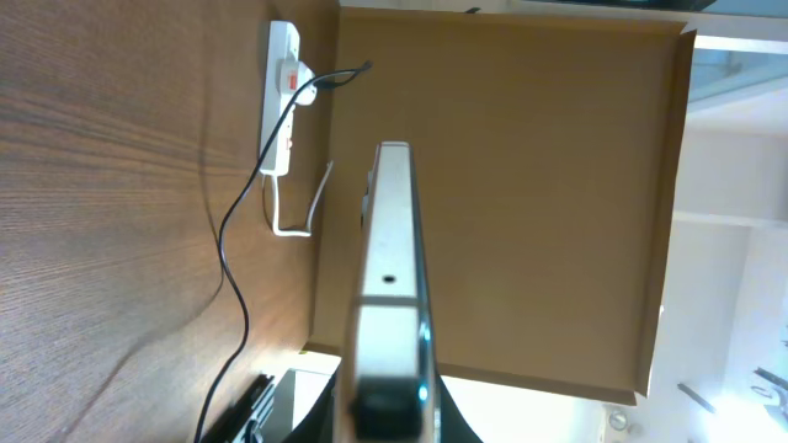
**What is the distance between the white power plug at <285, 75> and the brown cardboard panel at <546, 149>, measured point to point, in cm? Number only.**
63.1

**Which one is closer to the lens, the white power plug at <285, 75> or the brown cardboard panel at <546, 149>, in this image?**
white power plug

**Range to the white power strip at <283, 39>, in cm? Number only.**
52.9

